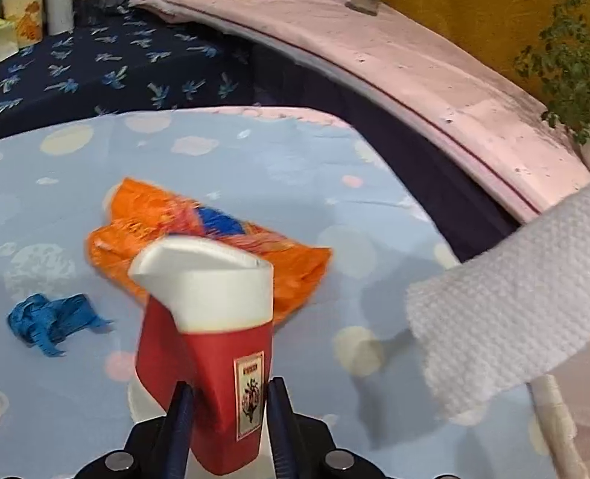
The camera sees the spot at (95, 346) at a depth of 175 mm.
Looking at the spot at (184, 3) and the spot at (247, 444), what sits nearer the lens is the spot at (247, 444).
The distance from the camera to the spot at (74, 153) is 279 mm.
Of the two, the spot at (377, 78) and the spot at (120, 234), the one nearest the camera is the spot at (120, 234).
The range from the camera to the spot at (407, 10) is 981 mm.
